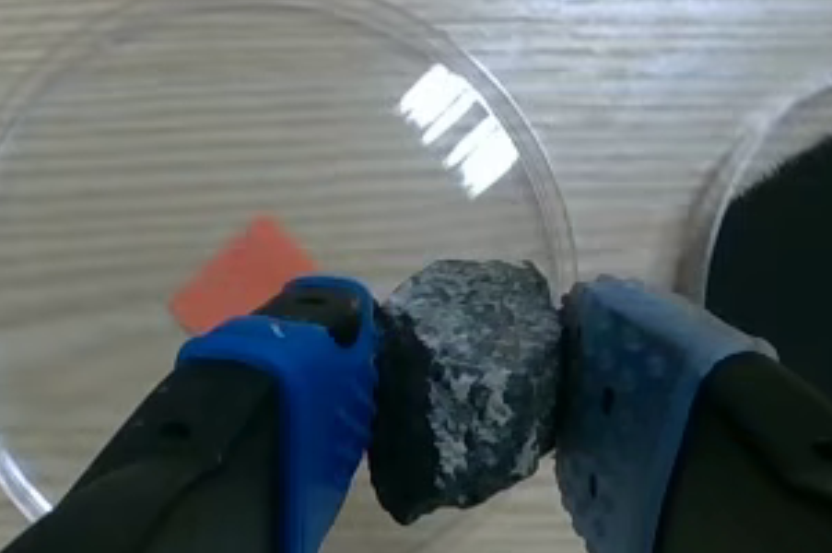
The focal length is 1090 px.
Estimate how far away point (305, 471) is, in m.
0.123
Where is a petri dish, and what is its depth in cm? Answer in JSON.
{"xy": [219, 106], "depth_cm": 17.4}
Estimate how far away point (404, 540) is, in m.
0.169
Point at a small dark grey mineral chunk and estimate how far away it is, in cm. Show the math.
Location: (474, 327)
Edges: (459, 507), (474, 262)
Span in the image = √((474 − 459)² + (507 − 262)²) = 245 px
True span ≈ 3.3 cm
Distance from the camera = focal length × true span ÷ span in the image = 1090 × 3.3 ÷ 245 = 14.7 cm
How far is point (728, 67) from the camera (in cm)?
17.9
